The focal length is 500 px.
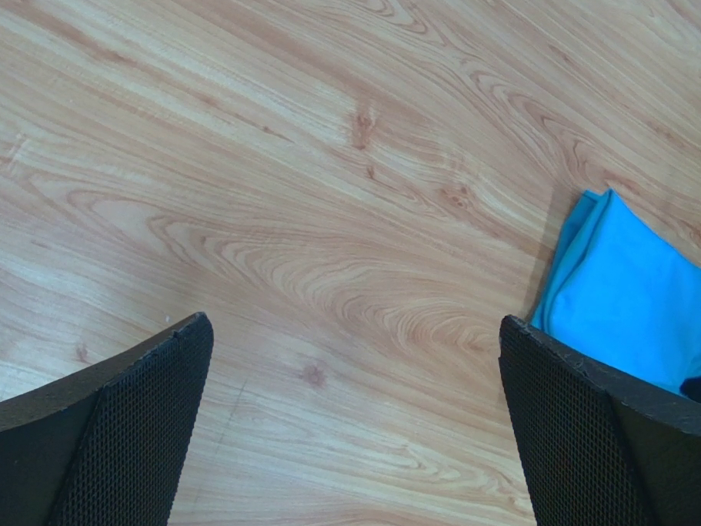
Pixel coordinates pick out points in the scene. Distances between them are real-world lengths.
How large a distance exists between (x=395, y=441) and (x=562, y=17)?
15.33 inches

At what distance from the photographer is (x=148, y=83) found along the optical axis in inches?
11.50

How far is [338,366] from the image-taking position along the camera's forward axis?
0.323m

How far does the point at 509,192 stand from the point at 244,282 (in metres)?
0.223

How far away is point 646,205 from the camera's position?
0.463m

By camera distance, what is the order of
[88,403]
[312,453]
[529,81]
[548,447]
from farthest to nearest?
[529,81] > [312,453] > [548,447] > [88,403]

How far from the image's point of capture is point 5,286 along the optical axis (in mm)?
254

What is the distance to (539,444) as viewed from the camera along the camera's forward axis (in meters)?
0.116

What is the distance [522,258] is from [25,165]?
337mm

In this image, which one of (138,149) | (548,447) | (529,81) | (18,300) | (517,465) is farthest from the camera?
(529,81)

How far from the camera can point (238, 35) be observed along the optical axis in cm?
31.7

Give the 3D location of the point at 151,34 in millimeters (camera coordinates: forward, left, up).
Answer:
(295, 118, 135)

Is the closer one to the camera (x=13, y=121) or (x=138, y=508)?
(x=138, y=508)

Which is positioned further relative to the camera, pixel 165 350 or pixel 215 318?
pixel 215 318

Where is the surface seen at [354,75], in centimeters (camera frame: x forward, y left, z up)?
(34.8, -0.3, 13.1)

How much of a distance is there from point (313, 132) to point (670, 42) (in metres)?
0.416

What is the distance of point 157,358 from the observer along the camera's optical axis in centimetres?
11.0

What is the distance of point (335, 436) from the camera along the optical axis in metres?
0.318

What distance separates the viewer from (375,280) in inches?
13.39

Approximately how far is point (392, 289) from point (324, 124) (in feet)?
0.395

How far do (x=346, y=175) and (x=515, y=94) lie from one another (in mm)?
174

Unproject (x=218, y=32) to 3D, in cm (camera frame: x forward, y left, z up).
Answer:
(31.2, 8.2, 14.4)
